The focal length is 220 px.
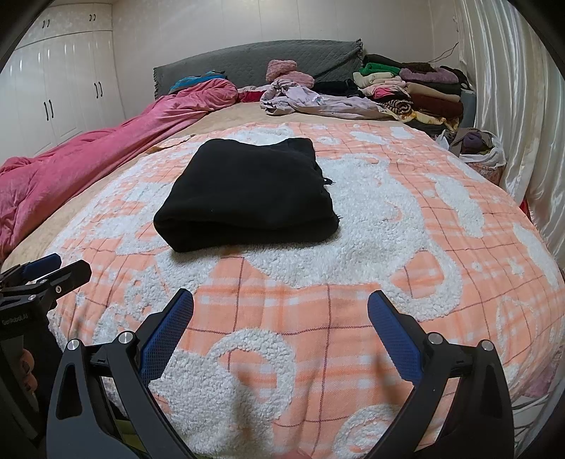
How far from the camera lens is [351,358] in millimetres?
136

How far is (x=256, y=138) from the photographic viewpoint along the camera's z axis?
0.552 metres

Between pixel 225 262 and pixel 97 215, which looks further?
pixel 97 215

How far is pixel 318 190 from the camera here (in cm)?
21.1

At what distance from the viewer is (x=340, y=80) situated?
63.62 inches

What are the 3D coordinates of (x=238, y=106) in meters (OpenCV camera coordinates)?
(-0.306, -0.915, 1.363)

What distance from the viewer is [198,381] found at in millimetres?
129

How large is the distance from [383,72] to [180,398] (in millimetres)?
1995

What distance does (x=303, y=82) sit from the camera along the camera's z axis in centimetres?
144.3

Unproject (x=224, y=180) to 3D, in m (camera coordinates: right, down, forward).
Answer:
(-0.064, -0.058, 0.232)

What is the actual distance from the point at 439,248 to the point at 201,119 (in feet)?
4.339

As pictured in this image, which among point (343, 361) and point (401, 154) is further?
point (401, 154)

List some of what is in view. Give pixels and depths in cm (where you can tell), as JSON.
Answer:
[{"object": "orange-and-white checked blanket", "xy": [388, 254], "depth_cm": 19.9}, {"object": "pink quilt", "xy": [88, 159]}, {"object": "curtain", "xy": [512, 106]}, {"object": "black garment", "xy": [247, 194], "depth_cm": 21.9}]

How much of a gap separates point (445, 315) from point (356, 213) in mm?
157

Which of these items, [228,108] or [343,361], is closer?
[343,361]

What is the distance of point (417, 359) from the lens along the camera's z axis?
5.6cm

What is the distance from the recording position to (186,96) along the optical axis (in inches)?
41.84

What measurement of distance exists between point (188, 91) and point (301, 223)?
5.287ft
